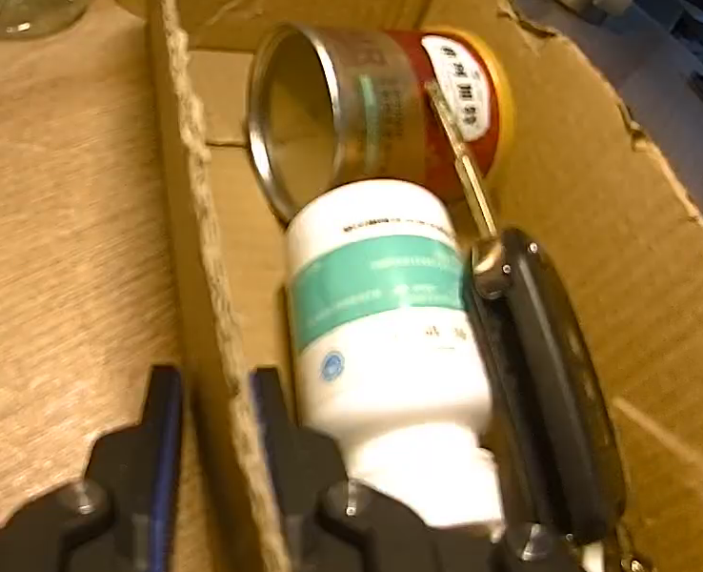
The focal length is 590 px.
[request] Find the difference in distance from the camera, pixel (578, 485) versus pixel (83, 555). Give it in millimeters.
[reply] approximately 28 mm
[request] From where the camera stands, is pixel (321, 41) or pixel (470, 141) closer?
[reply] pixel (321, 41)
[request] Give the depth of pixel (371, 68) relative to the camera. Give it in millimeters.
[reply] approximately 138 mm
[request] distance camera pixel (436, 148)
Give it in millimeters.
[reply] approximately 149 mm
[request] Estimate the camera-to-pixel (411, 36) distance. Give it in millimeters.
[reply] approximately 153 mm
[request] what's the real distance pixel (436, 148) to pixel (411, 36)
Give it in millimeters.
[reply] approximately 34 mm
